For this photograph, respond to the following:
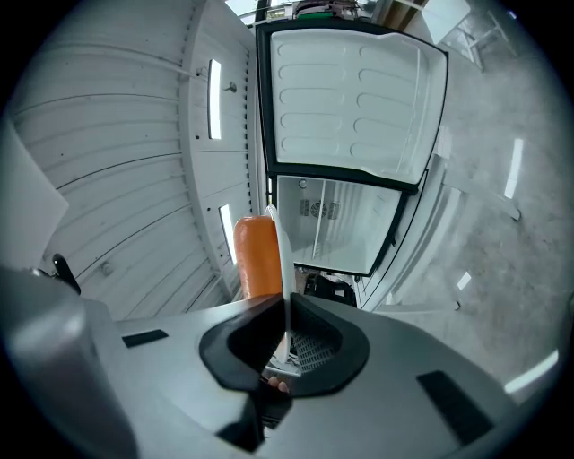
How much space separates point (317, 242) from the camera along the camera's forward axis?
718mm

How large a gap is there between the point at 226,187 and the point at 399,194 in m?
2.838

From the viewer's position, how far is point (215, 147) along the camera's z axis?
202.6cm

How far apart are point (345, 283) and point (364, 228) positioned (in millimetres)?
1898

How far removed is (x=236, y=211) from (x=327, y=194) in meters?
2.828

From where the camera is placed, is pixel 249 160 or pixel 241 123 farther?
pixel 249 160

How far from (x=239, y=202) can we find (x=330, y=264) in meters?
3.012

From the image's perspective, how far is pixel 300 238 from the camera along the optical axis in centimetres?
76.7

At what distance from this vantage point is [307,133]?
0.293 meters

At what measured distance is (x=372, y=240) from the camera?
53.6 centimetres

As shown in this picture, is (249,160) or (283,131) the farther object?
(249,160)

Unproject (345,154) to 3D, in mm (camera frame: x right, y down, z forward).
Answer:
(141, -184, 299)

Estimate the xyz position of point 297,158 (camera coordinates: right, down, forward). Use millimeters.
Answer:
(22, -190, 340)

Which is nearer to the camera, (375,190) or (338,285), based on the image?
(375,190)

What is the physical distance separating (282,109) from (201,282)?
2758mm

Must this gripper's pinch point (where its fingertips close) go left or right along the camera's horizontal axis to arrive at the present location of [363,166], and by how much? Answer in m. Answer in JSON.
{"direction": "right", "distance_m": 0.195}

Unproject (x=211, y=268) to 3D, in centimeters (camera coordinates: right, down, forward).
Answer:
(-152.6, 78.4, 238.2)

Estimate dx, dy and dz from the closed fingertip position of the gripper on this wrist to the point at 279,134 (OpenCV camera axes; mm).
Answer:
(-19, -298, 205)

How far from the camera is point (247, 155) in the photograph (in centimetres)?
311.7

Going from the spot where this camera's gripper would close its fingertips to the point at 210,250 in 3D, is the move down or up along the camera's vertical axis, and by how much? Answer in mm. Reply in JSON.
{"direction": "down", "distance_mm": 334}

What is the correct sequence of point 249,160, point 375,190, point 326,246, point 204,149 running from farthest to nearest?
point 249,160 → point 204,149 → point 326,246 → point 375,190

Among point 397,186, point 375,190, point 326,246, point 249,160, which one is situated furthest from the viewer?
point 249,160

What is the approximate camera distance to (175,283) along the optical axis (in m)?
1.581

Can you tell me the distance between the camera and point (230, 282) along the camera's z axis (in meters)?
2.756

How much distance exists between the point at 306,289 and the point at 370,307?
1.608 m

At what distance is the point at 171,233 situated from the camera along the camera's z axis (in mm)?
1513

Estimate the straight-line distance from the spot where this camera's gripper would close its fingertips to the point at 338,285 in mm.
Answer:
2379
